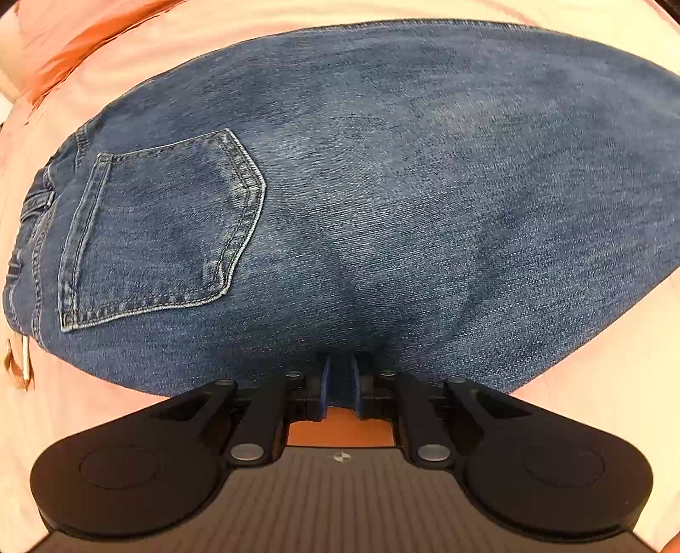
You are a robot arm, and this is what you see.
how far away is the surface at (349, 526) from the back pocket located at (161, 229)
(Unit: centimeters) They're about 17.1 cm apart.
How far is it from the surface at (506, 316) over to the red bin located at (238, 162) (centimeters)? I can't find the red bin in this picture.
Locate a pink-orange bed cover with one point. (595, 403)
